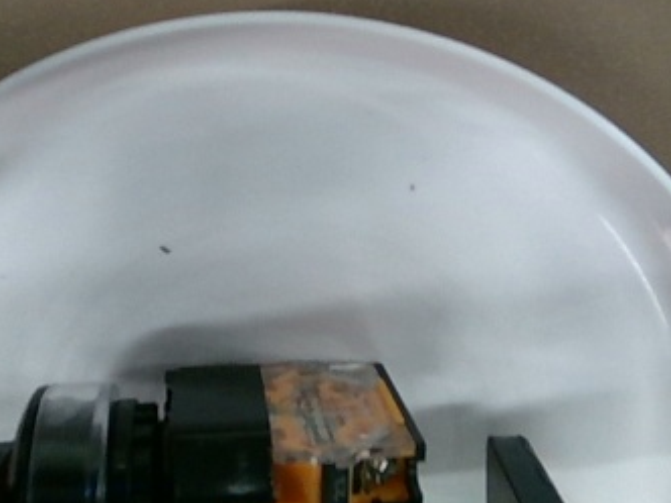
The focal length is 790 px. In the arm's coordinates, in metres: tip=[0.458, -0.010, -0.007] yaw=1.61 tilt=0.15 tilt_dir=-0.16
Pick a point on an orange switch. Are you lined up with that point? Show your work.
Orange switch: pixel (243, 479)
Where the gripper would land: (256, 453)
Gap right in the image ≈ 0.002 m
Gap up in the image ≈ 0.019 m, after correcting for the viewing angle (in raw pixels, the point is below the landing spot)
Image right, in the arm's axes = (cos(yaw), sin(yaw)) = (cos(1.61), sin(1.61)) = (-0.039, 0.999)
Image up, in the arm's axes = (-sin(yaw), cos(yaw)) = (-0.999, -0.039)
Move = gap right * image right + gap up * image up = 0.002 * (-0.039, 0.999) + 0.019 * (-0.999, -0.039) = (-0.019, 0.001) m
Goal = tip + move = (0.458, -0.010) + (-0.019, 0.001) = (0.439, -0.009) m
Length of the move = sqrt((-0.019)^2 + 0.001^2) = 0.019 m
Lined up (within 0.02 m)? 0.019 < 0.02, so yes
